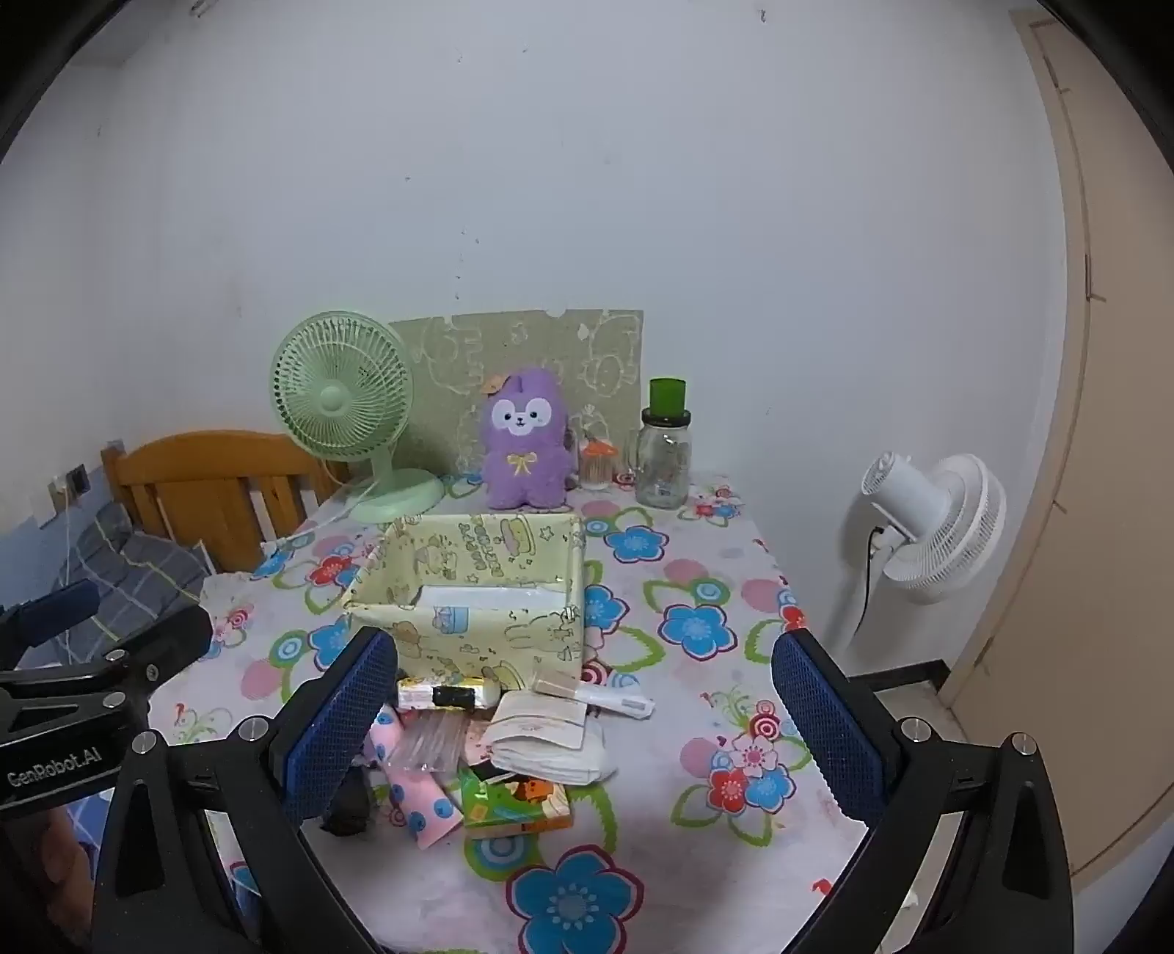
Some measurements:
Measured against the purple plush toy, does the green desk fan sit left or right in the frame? left
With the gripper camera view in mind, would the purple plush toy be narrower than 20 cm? Yep.
